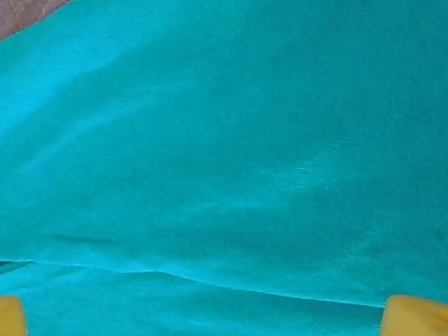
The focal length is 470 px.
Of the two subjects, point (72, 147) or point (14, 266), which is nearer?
point (72, 147)

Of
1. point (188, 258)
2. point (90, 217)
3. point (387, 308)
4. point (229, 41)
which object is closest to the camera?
point (387, 308)

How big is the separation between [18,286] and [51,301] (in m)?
0.02

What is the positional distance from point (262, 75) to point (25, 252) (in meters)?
0.15

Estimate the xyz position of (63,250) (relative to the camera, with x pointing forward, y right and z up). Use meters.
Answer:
(0.206, -0.072, -0.037)

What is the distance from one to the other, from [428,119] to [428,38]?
2.1 cm

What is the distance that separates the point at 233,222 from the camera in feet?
0.53

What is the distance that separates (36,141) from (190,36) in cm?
9.1

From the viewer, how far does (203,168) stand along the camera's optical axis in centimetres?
16.3

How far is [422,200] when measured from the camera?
5.14 inches

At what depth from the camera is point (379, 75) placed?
12.8 centimetres

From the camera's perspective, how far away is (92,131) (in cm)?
18.4

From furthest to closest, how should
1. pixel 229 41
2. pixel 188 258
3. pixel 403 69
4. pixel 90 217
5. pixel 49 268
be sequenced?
1. pixel 49 268
2. pixel 90 217
3. pixel 188 258
4. pixel 229 41
5. pixel 403 69

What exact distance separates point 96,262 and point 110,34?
9.5 centimetres

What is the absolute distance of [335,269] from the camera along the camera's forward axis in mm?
148

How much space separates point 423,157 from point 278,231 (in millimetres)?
51

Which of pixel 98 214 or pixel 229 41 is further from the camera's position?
pixel 98 214

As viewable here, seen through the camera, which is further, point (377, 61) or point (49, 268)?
point (49, 268)

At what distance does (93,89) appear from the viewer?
17.8 cm

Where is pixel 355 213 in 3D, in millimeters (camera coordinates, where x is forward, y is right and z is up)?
(140, 39, -13)

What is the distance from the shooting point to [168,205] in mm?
173

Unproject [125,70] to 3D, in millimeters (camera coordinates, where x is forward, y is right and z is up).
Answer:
(169, -36, 36)

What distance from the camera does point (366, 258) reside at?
0.466 feet
